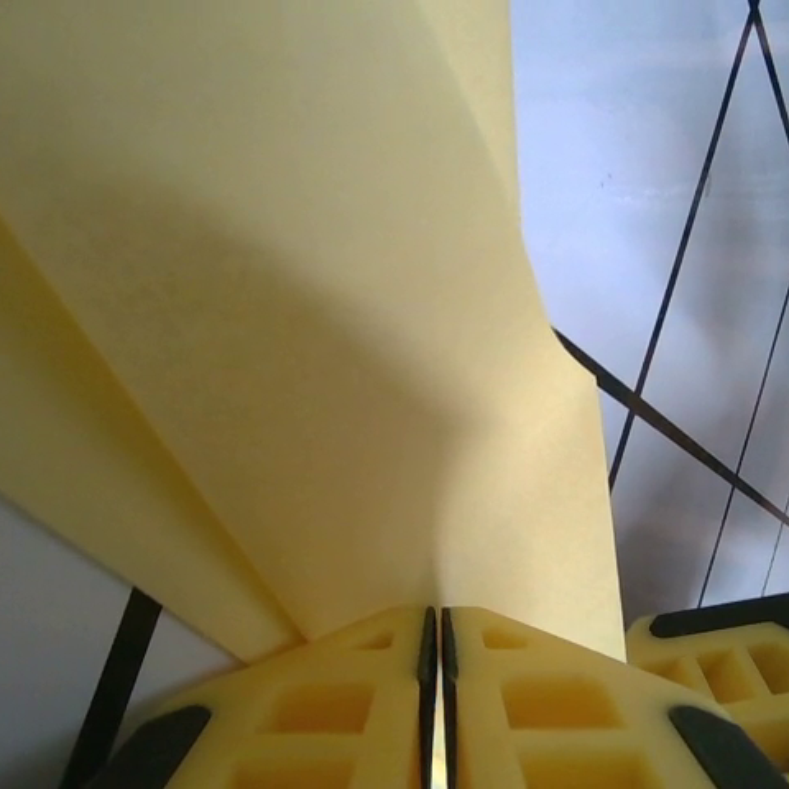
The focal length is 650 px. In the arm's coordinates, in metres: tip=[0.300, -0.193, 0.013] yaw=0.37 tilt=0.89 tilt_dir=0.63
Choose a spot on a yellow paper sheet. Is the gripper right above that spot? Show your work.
Yellow paper sheet: at (258, 196)
Spot straight below the gripper: (411, 621)
Offset right in the image ≈ -0.023 m
Offset up in the image ≈ 0.060 m
Image right, in the arm's axes = (cos(yaw), sin(yaw)) = (cos(0.37), sin(0.37)) = (0.932, 0.362)
Image up, in the arm's axes = (-sin(yaw), cos(yaw)) = (-0.362, 0.932)
Move = offset right * image right + offset up * image up = -0.023 * (0.932, 0.362) + 0.060 * (-0.362, 0.932) = (-0.043, 0.048) m
Goal = tip + move = (0.300, -0.193) + (-0.043, 0.048) = (0.257, -0.145) m
Distance to move = sqrt((-0.043)^2 + 0.048^2) = 0.064 m
Lined up (within 0.02 m)? 0.064 >= 0.02, so no
